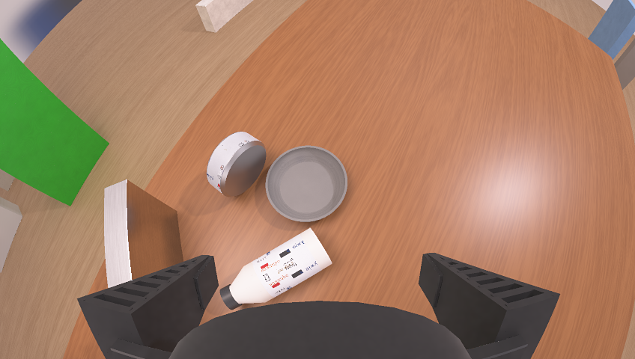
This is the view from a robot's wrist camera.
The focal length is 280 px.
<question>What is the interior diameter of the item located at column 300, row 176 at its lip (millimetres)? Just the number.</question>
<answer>103</answer>
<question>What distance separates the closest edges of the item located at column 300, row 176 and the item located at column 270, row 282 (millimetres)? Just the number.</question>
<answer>10</answer>
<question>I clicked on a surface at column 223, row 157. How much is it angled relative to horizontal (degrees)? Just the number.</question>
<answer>14</answer>
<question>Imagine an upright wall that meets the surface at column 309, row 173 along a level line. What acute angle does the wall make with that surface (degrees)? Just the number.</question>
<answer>90</answer>
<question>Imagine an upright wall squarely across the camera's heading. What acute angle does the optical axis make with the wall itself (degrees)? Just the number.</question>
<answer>23</answer>
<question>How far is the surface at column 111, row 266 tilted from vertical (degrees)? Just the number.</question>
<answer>90</answer>
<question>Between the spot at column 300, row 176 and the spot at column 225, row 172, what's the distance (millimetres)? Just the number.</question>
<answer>112</answer>
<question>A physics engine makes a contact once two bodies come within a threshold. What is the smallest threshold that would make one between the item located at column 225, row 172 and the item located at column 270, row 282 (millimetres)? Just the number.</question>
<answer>89</answer>
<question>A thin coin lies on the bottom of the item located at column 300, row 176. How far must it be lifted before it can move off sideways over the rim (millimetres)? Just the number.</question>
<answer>17</answer>
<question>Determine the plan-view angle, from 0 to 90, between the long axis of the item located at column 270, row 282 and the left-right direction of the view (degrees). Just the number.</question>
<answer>31</answer>
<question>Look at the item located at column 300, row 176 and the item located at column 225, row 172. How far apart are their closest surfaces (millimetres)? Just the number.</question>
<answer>11</answer>
